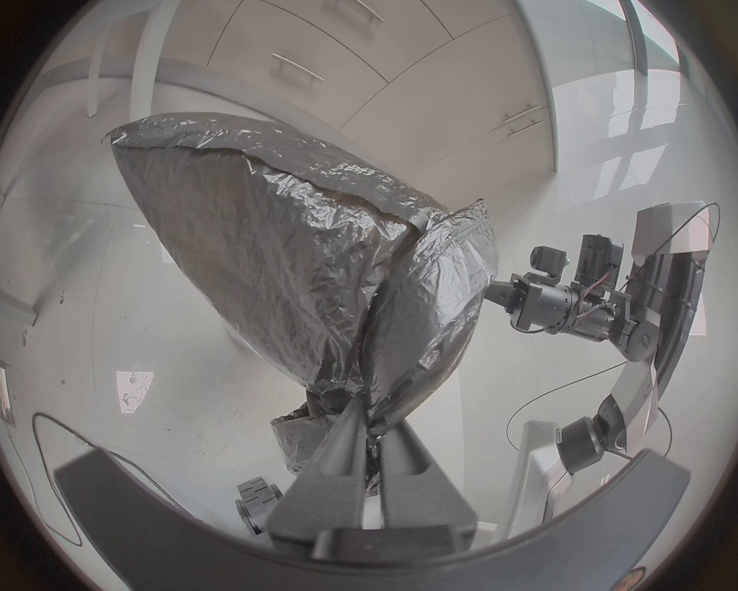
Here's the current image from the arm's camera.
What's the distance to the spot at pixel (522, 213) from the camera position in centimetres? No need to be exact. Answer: 78 cm
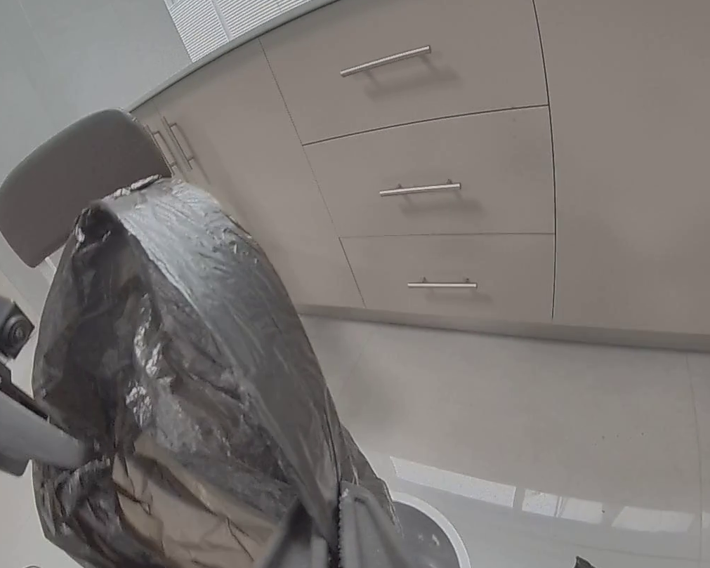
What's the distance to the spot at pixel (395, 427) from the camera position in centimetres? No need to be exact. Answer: 77 cm
